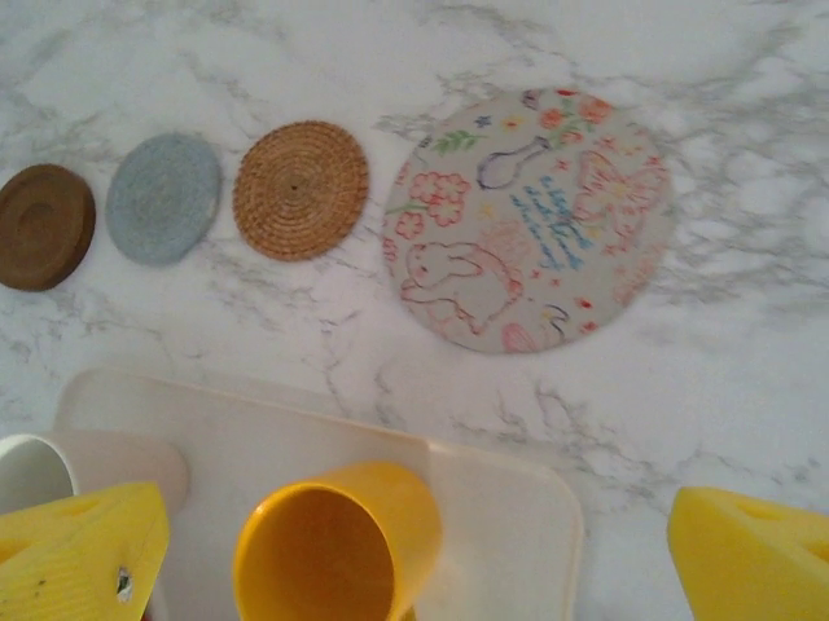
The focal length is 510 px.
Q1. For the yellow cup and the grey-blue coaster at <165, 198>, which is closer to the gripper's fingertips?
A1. the yellow cup

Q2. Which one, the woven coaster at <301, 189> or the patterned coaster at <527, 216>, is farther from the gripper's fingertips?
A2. the woven coaster

